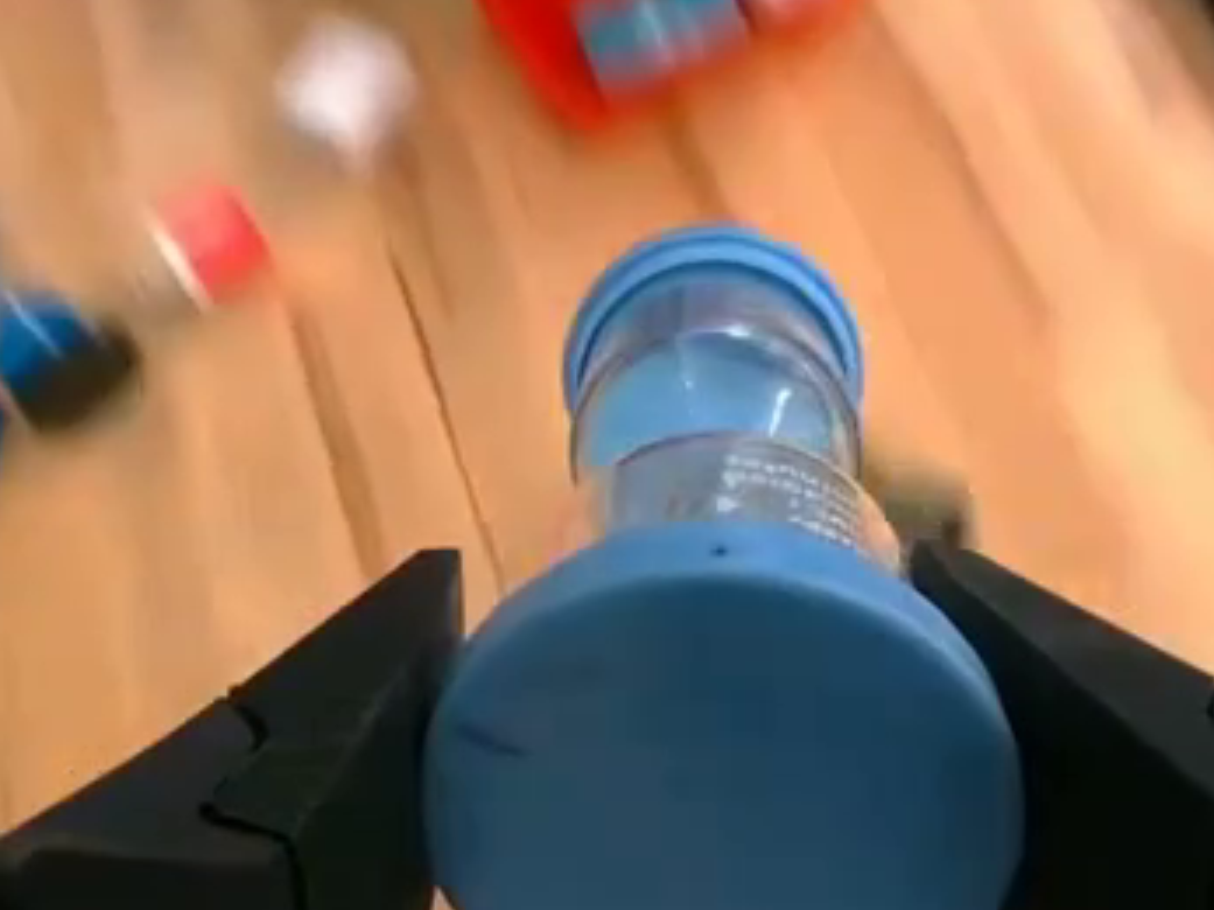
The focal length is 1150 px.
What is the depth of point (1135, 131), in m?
0.465
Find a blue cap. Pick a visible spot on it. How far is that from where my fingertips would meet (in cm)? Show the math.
Where the fingertips would meet: pixel (709, 607), depth ~ 10.9 cm
Blue cap: pixel (725, 810), depth ~ 7.8 cm
Ahead = object depth - fingertip depth = 7.8 - 10.9 = -3.1 cm
Right of the fingertips ~ -0.2 cm
Down from the fingertips ~ 0.9 cm
Total distance = sqrt(ahead**2 + right**2 + down**2) = sqrt((-3.1)**2 + (-0.2)**2 + 0.9**2) = 3.2 cm
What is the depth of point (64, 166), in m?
0.452
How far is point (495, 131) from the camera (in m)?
0.460
